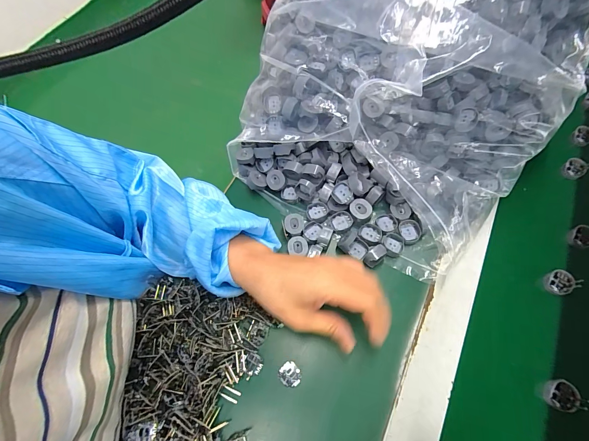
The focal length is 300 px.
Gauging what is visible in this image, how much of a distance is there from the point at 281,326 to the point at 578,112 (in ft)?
1.876

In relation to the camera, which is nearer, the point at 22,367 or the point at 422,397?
the point at 22,367

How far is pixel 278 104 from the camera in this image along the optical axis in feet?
1.367

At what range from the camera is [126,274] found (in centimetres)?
31.1

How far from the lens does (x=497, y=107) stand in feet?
1.198

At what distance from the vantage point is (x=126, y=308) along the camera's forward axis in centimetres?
31.7

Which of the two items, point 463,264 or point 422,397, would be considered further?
point 463,264

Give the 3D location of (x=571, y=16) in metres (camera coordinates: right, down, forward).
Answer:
(0.315, -0.232, 0.345)

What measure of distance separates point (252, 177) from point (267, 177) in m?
0.022

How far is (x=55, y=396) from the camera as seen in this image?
9.04 inches

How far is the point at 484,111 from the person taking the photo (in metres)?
0.367

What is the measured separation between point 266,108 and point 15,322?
342 mm

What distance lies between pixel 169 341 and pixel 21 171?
22.2cm

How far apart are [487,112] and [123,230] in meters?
0.446

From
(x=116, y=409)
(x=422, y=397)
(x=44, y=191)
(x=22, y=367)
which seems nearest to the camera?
(x=22, y=367)

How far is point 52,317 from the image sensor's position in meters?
0.248

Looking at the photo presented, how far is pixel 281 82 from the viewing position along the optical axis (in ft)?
1.301

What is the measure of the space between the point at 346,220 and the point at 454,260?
0.451ft

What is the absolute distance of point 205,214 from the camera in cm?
34.3

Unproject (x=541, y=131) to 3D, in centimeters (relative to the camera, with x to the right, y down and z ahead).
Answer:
(28.4, -10.2, 34.7)

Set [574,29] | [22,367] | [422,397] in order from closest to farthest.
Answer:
1. [22,367]
2. [422,397]
3. [574,29]

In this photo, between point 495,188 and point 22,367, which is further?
point 495,188

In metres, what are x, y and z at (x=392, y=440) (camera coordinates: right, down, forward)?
(0.095, 0.214, 0.295)
